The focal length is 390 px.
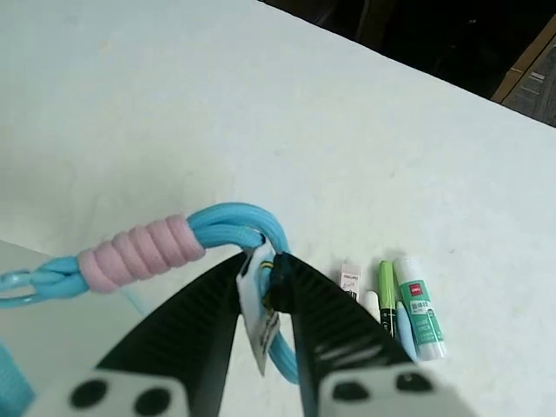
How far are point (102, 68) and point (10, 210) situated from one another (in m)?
0.183

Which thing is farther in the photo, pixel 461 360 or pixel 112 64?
pixel 112 64

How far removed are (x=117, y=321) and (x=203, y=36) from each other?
0.330 meters

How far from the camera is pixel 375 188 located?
1.223 feet

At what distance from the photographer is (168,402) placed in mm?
74

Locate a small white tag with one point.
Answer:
(261, 325)

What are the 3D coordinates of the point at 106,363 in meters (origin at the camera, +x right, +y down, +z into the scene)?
(-0.038, 0.033, 0.083)

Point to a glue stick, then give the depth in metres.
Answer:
(418,308), 0.313 metres

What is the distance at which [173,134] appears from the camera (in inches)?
15.30

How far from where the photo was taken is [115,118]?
1.293 feet

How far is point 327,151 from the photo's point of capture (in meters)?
0.390

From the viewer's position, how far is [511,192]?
38.0cm

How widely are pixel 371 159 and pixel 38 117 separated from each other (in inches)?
13.12

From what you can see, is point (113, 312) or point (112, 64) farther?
point (112, 64)

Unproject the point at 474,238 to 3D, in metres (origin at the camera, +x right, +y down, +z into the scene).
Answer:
(0.169, 0.027, 0.355)

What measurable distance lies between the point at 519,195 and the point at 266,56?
0.305 meters

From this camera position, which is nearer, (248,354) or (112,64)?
(248,354)

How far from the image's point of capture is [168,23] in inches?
18.49

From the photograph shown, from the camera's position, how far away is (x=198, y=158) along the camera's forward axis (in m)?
0.376

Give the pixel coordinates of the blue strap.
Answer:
[229, 221]
